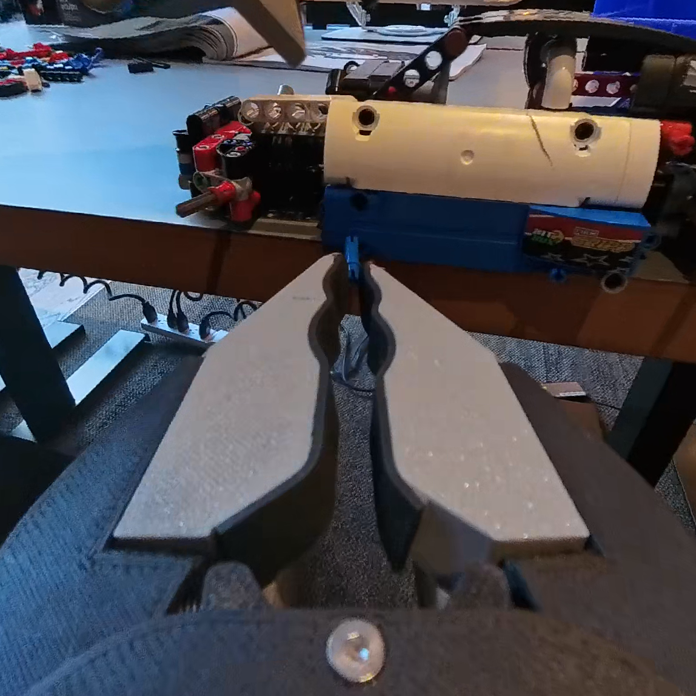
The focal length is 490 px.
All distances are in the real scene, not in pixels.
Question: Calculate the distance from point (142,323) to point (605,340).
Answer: 117.6cm.

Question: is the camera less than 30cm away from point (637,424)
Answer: No.

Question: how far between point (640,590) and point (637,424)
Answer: 68.5cm.

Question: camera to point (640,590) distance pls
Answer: 6.1cm.

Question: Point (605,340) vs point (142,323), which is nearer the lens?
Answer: Point (605,340).

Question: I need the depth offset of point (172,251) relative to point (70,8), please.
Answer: -56.7cm.

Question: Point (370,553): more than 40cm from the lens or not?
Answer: Yes.

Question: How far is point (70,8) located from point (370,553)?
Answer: 101.1cm.

